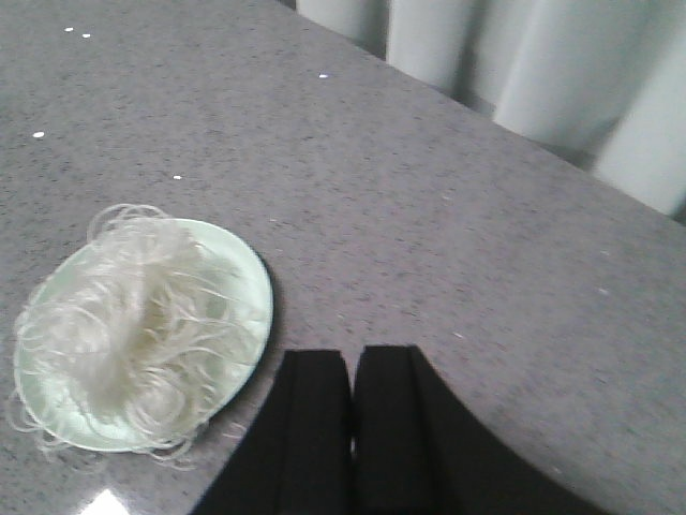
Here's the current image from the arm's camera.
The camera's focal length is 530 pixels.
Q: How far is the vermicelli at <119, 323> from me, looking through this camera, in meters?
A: Looks like 0.324 meters.
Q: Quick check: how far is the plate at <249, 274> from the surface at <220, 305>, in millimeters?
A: Looks like 37 millimeters.
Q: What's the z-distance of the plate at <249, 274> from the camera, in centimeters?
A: Approximately 41.7 centimeters.
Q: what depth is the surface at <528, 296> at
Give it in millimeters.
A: Approximately 411 millimeters.
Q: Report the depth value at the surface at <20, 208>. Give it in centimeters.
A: It's 47.5 centimeters away.
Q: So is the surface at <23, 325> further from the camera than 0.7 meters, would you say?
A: no
